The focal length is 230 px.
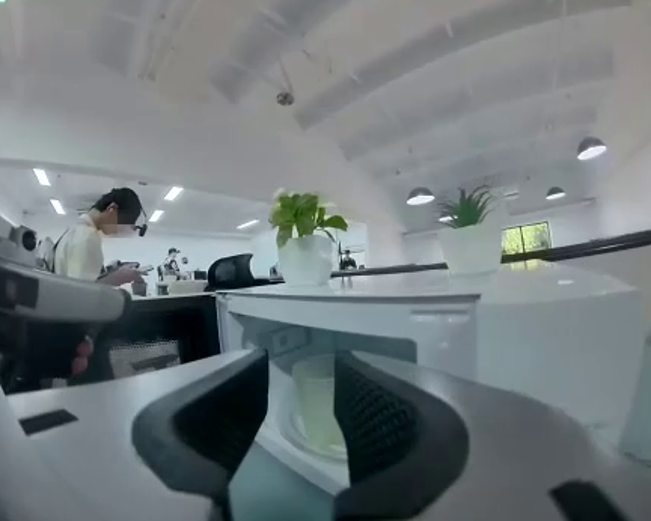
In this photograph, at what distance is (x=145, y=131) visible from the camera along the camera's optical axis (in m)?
1.924

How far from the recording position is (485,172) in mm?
4453

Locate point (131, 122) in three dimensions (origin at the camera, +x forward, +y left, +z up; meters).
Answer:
(1.780, 2.181, 1.539)

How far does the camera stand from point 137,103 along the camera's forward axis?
1784 millimetres

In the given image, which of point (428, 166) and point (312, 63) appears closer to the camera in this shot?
point (312, 63)

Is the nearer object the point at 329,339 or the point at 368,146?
the point at 329,339

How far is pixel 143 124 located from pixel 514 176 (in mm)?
7083

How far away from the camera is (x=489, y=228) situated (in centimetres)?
20.9

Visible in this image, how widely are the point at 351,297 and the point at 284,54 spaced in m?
3.188

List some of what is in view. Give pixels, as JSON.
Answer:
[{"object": "pale translucent cup", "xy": [317, 398]}]

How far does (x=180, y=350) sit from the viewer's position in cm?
29.4

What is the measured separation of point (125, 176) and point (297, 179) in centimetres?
265.4

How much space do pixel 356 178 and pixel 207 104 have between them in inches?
138.34

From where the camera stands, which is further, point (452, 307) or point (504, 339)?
point (452, 307)

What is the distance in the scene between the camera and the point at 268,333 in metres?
0.402

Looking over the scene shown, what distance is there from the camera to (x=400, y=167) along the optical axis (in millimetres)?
4719

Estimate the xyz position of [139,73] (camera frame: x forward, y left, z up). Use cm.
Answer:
(162.5, 213.8, 216.0)

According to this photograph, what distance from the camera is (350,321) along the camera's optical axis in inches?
7.37
